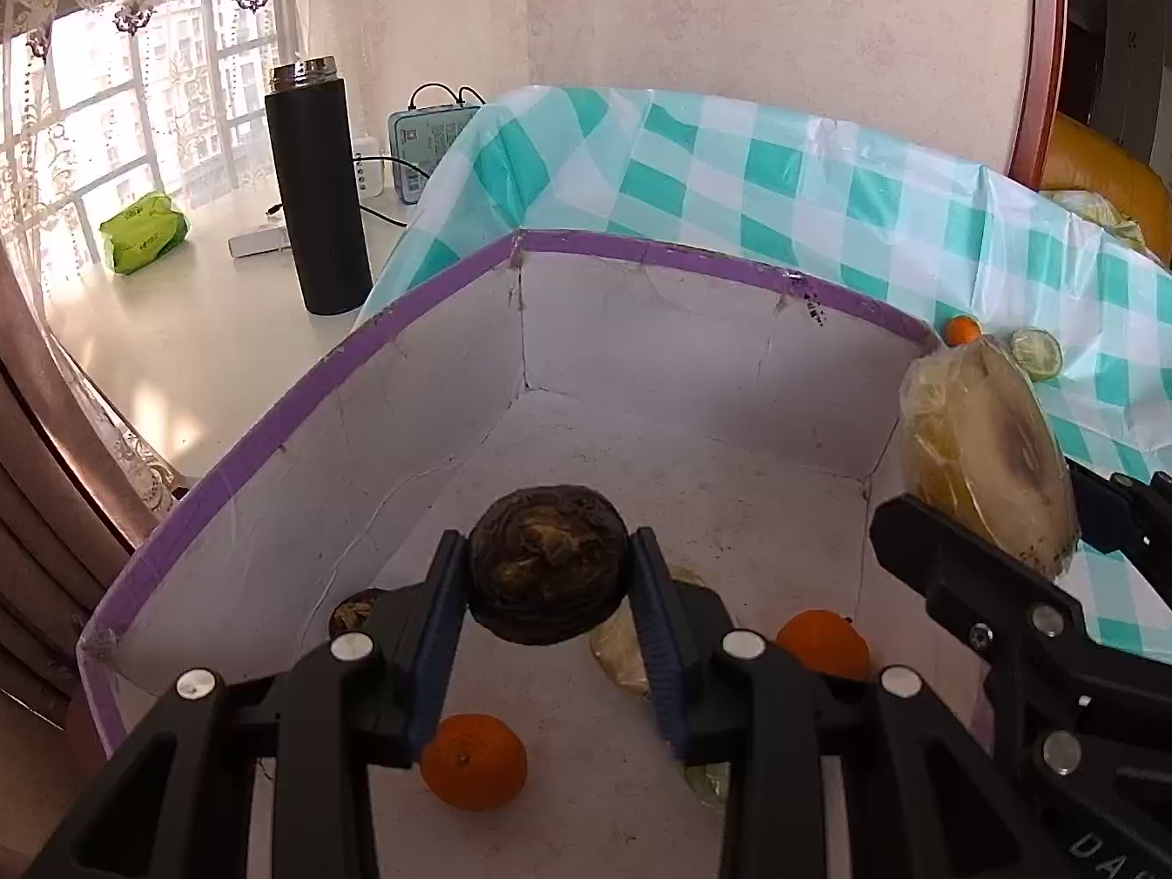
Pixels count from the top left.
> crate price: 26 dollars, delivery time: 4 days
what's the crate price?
the crate price is 26 dollars.
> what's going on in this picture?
a black gripper holds a dark, round, wrinkly item over an open white box with orange fruit in it, while another gripper holds something in clear wrap off to the right.
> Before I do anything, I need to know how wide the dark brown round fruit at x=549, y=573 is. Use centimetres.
Approximately 3.3cm.
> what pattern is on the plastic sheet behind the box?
teal and white checks
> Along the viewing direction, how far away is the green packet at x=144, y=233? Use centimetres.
56.4cm.
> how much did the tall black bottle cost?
i can't tell what the bottle cost from a photo.
